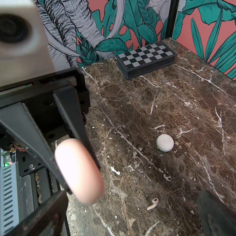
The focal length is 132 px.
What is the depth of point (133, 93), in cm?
50.9
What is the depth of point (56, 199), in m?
0.080
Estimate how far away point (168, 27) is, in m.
0.742
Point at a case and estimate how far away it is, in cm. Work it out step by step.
Pixel: (79, 171)
Edge pixels: (63, 141), (96, 201)
Size in pixels = √((96 − 63)² + (201 − 141)²) = 68 px
Actual size ≈ 4.8 cm
Depth = focal length × actual size ÷ size in pixels = 132 × 4.8 ÷ 68 = 9.3 cm
